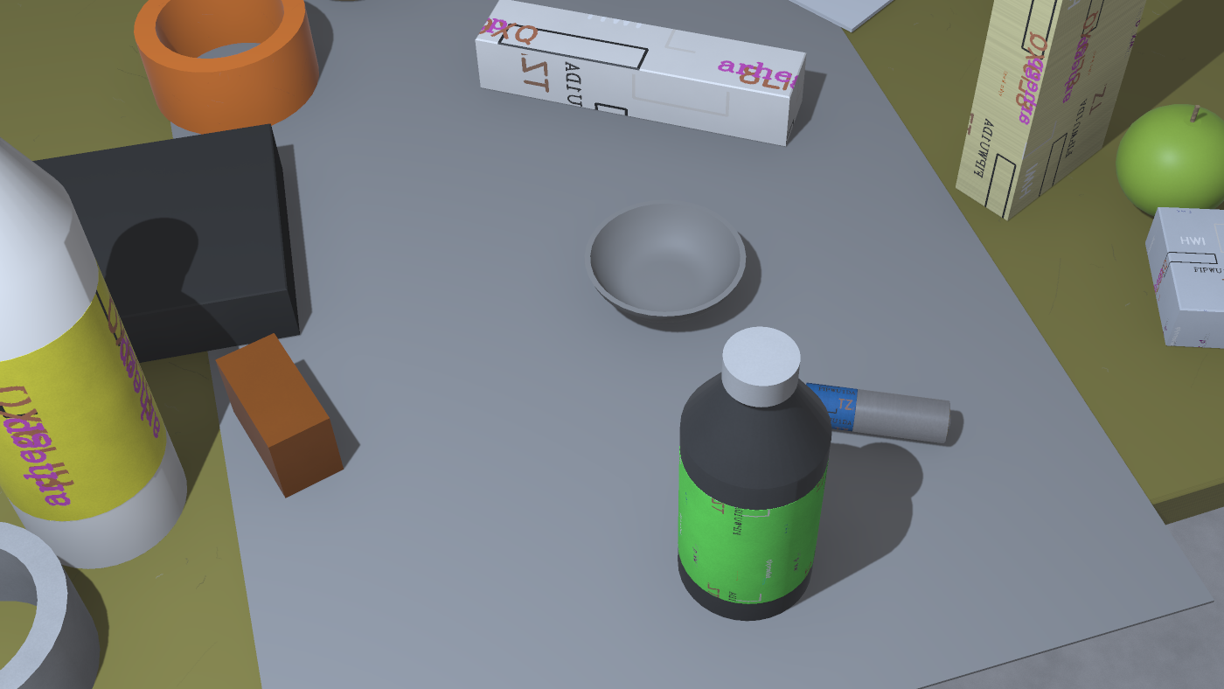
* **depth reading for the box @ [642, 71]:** 86.0 centimetres
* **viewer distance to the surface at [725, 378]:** 57.6 centimetres
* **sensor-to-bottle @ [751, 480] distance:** 58.7 centimetres
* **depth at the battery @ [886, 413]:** 71.6 centimetres
